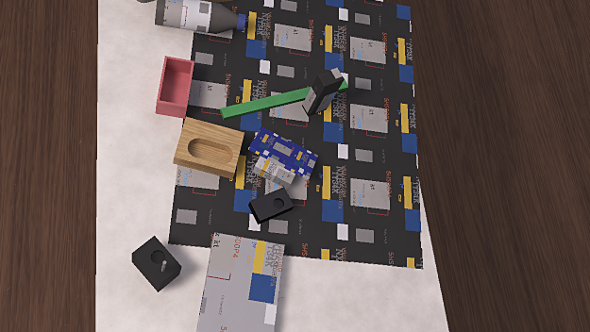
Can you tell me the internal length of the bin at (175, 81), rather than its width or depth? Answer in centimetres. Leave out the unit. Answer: 8.4
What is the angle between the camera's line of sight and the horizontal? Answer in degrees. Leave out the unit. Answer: 63
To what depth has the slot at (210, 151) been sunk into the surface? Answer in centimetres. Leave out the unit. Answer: 2.1
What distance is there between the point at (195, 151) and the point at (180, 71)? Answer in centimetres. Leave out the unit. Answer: 15.6
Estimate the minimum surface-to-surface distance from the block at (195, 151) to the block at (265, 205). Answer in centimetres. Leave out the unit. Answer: 5.2
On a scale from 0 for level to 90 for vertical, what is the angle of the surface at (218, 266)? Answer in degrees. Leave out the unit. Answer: 0
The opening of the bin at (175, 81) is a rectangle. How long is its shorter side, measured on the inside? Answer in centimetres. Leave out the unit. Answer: 4.2
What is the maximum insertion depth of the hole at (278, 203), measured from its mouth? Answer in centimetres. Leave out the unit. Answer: 0.7
